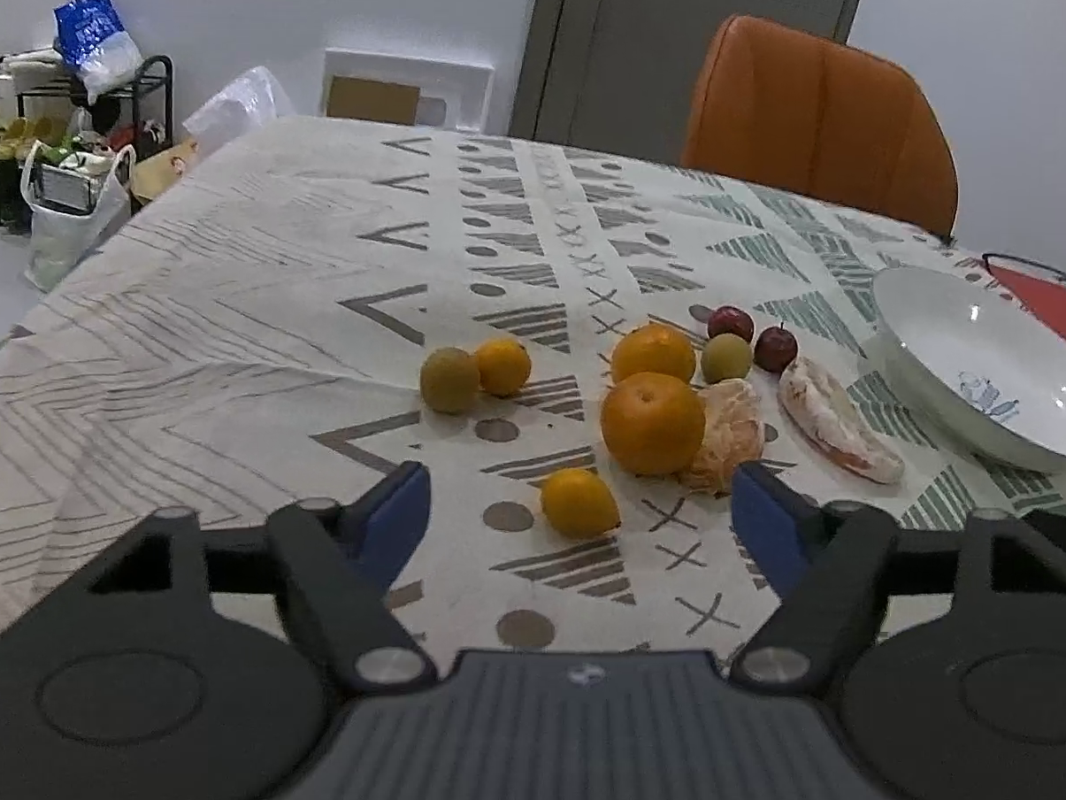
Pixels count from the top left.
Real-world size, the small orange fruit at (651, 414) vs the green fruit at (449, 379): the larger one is the small orange fruit.
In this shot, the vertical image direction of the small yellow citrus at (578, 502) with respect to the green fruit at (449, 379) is down.
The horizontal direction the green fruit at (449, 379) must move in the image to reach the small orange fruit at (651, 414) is right.
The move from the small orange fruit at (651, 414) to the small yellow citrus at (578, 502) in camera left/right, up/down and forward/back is 28 mm to the left, 27 mm down and 26 mm back.
